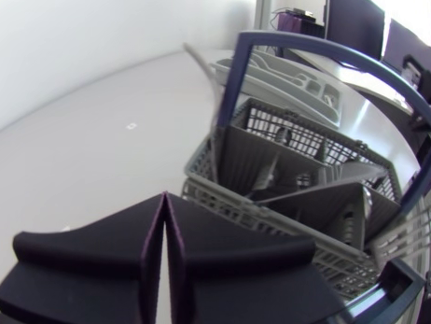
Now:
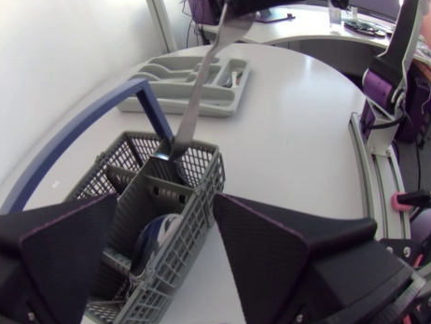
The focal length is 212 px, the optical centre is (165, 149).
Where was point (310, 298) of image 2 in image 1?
on the gripper
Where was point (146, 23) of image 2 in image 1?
[240, 18]
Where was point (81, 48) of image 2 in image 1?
[181, 9]
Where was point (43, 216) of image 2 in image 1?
on the gripper
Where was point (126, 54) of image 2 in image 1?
[213, 36]
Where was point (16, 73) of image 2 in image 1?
out of view
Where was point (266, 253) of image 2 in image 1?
on the gripper
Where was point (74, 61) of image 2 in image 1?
[170, 17]
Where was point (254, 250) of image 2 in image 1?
on the gripper
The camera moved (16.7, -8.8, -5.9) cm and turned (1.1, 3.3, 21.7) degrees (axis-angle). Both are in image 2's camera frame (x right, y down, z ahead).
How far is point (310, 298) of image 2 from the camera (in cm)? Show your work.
In image 1: it moves with the camera, so can't triangulate
Depth by eye ≈ 3.2 cm
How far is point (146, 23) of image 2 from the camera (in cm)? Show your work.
In image 1: (240, 18)
Lens distortion: too large to triangulate
Depth by eye ≈ 110.1 cm
